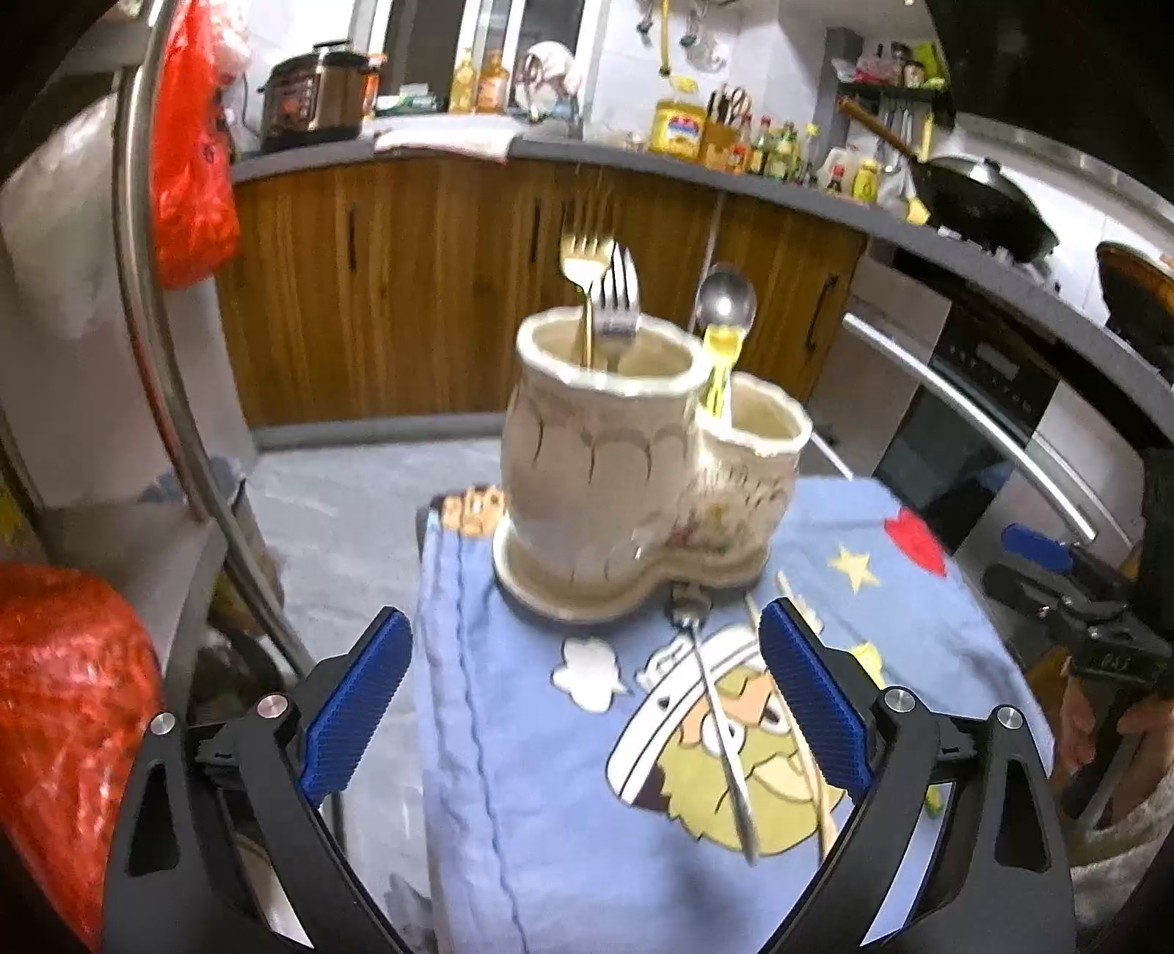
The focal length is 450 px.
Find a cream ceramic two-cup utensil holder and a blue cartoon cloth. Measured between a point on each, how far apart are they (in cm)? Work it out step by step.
Cream ceramic two-cup utensil holder: pixel (629, 488), depth ≈ 18.4 cm
Blue cartoon cloth: pixel (580, 826), depth ≈ 16.3 cm
Gap across the image ≈ 15.5 cm
Depth gap = 18.4 - 16.3 = 2.1 cm
Straight-line distance = √(gap across the image² + depth gap²) = √(15.5² + 2.1²) = 15.6 cm
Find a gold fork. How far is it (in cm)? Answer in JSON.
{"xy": [585, 249], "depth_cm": 20.9}
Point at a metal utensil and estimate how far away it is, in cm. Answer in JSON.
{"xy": [617, 293], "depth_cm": 21.2}
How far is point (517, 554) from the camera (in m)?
0.255
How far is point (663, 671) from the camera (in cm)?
23.7
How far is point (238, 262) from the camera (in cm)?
69.0
